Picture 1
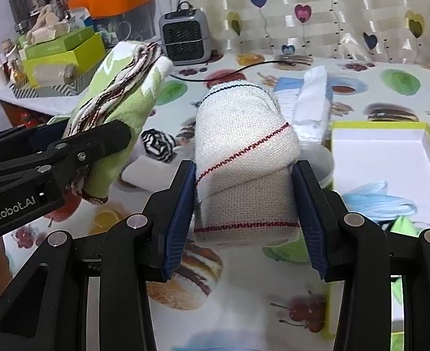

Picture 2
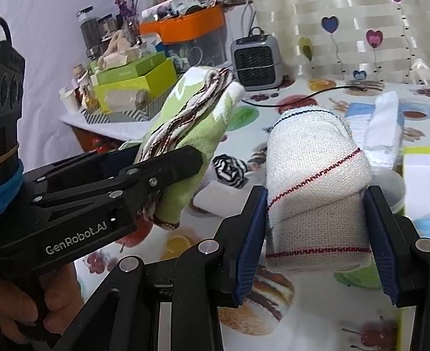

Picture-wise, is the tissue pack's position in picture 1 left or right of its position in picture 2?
left
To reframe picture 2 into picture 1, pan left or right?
right
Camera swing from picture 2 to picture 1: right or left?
right
